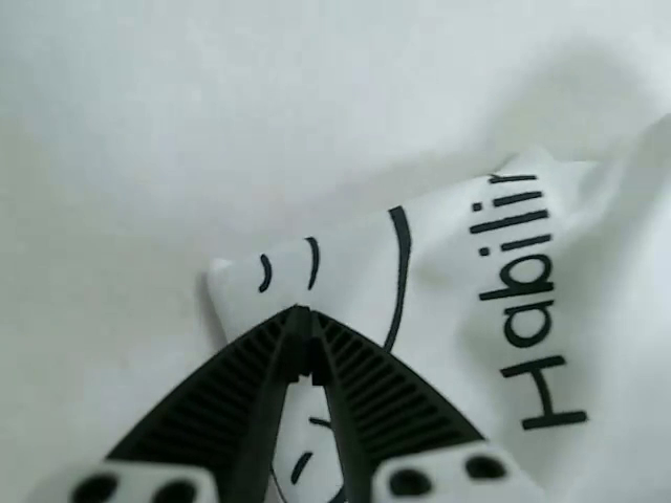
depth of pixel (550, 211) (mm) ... 148
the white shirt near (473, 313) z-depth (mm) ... 149
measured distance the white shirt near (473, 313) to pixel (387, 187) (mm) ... 48
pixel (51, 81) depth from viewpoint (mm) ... 145
